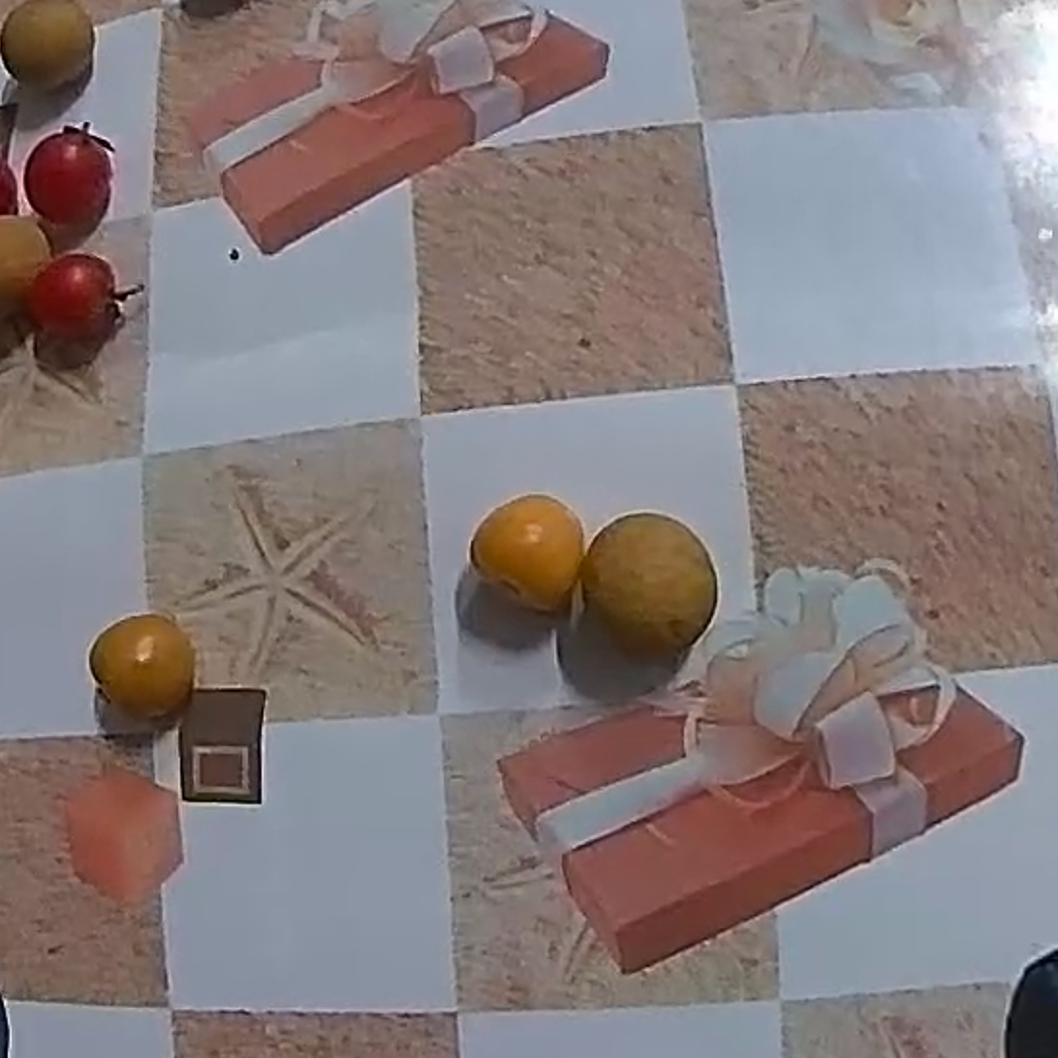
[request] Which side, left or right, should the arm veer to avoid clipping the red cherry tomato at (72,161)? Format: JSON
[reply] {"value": "right"}
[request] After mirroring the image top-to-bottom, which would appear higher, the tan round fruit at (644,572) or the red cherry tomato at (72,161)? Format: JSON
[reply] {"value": "the tan round fruit"}
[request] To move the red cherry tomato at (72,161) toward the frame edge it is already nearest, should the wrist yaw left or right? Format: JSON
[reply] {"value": "right"}
